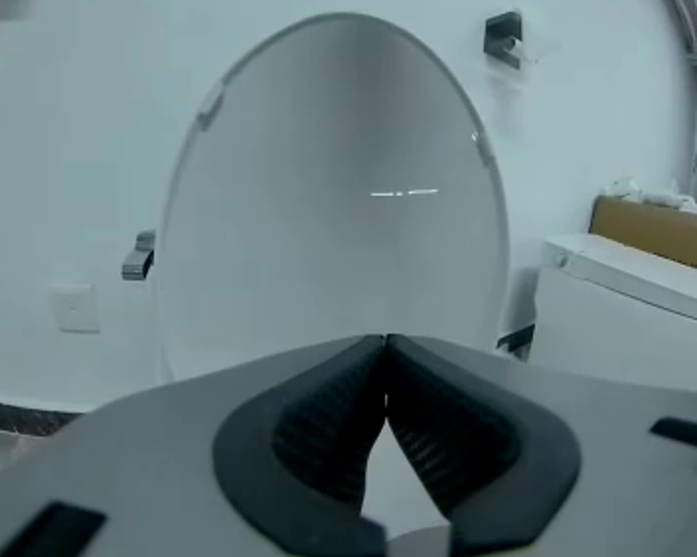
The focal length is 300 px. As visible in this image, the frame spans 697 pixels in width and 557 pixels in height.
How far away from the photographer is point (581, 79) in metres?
0.74

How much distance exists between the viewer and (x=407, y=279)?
0.30 m

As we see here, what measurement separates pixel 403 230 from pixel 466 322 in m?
0.13

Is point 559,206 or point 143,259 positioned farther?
point 559,206

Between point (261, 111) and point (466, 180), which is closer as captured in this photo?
point (261, 111)

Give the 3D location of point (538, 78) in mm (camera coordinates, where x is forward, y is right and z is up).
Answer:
(671, 595, 598)

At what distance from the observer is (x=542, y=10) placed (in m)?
0.57

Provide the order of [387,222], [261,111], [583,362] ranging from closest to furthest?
[261,111] → [387,222] → [583,362]

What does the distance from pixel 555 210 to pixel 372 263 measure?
3.232ft

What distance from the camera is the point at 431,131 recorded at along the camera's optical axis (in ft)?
0.91

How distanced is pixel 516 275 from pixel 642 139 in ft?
3.96

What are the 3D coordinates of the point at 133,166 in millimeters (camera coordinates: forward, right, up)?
(436, -374, 166)

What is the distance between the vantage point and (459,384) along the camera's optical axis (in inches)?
3.17

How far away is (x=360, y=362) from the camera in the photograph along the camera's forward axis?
10.3 cm

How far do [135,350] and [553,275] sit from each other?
1.07 meters

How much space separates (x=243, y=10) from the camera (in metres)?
0.38

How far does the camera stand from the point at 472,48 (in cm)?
56.2

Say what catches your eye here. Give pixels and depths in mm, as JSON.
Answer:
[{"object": "raised lid", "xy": [336, 184], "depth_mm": 263}]
